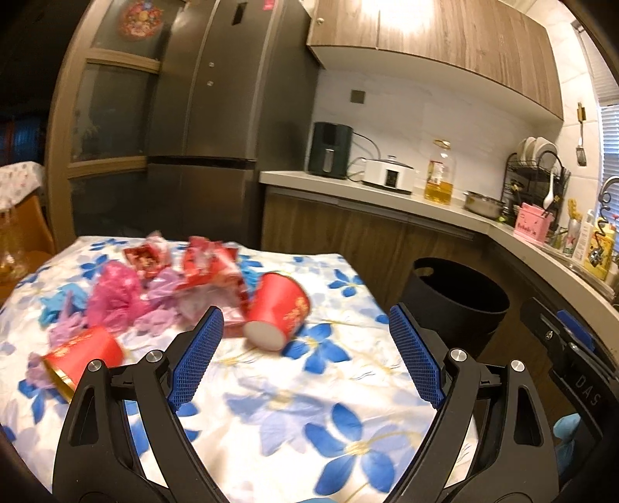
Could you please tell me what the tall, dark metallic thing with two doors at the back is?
It is a refrigerator.

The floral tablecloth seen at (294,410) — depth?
196 mm

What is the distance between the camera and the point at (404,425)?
181 mm

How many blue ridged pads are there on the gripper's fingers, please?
Two

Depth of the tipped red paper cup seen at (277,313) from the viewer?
254 mm

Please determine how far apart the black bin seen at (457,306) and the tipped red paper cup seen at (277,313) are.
261 mm

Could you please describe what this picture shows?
A two-fingered gripper with blue pads reaches toward a table strewn with crumpled plastic bags and red paper cups in a kitchen with a fridge, a counter and wooden cabinets.

